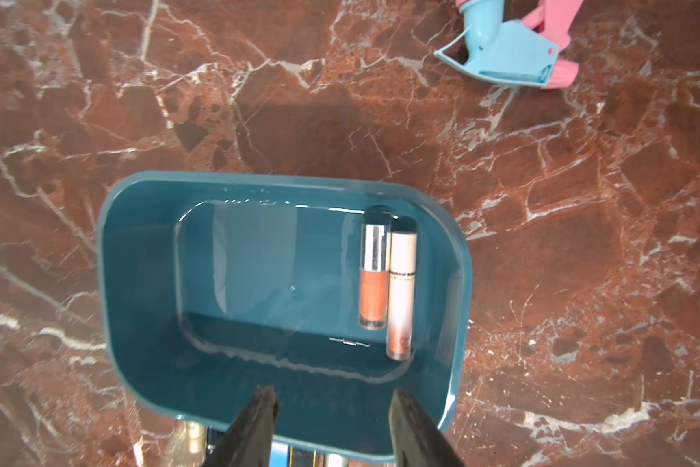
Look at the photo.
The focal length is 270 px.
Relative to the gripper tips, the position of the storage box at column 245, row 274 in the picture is higher.
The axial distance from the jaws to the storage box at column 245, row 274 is 14cm.
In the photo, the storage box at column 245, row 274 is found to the left of the gripper.
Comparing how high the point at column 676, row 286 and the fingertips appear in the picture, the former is higher.
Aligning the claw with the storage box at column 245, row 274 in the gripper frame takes 8cm to the left and 4cm down.
